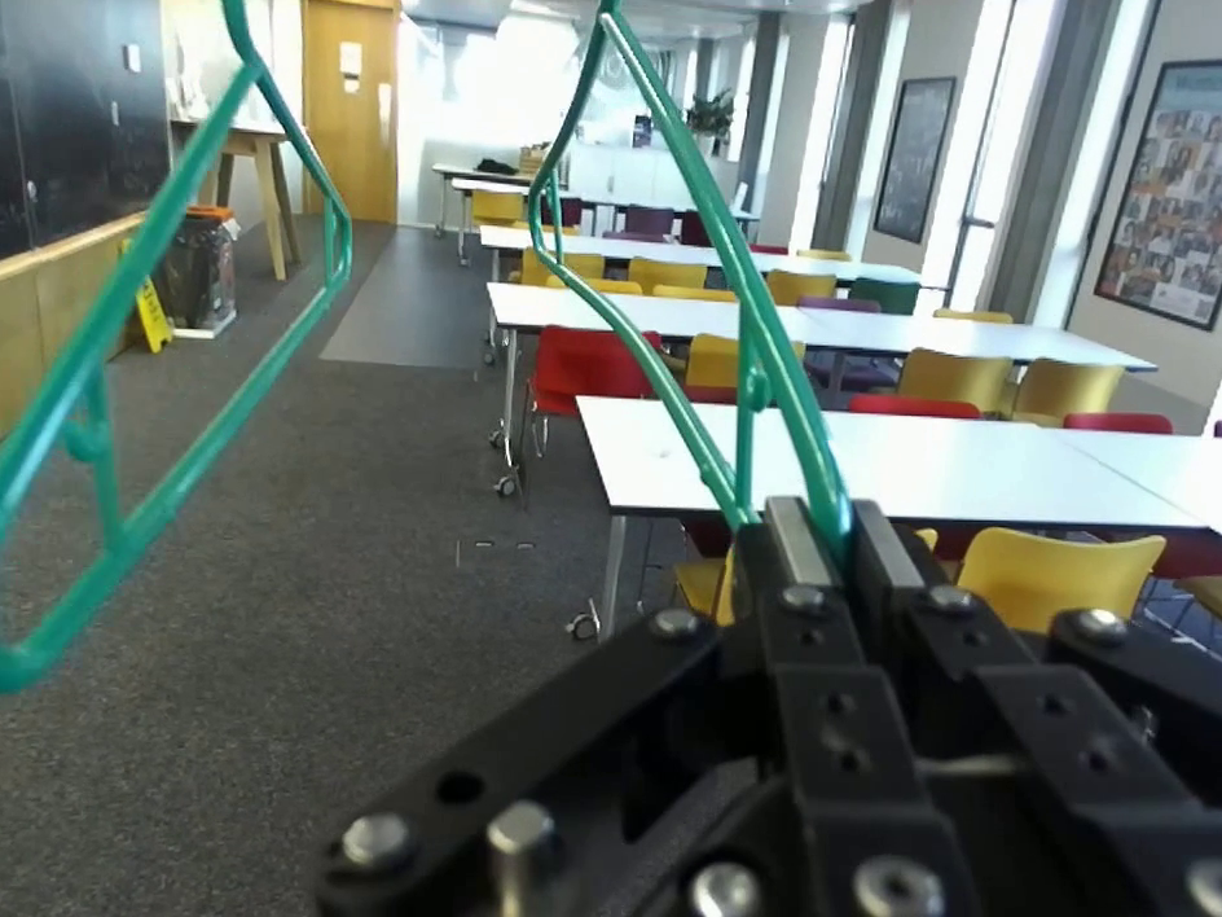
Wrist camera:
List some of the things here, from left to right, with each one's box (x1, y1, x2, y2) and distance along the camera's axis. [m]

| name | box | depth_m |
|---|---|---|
| yellow wet floor sign | [119, 240, 175, 354] | 4.752 |
| yellow chair | [628, 258, 707, 294] | 4.687 |
| green potted plant | [685, 89, 734, 157] | 7.015 |
| yellow chair | [765, 271, 838, 307] | 4.717 |
| purple chair | [797, 297, 898, 392] | 4.041 |
| green chair | [848, 277, 920, 316] | 5.027 |
| framed photo poster | [872, 76, 957, 243] | 6.445 |
| yellow chair | [896, 348, 1012, 412] | 3.424 |
| yellow chair | [957, 527, 1165, 633] | 1.922 |
| yellow chair | [1003, 359, 1124, 427] | 3.541 |

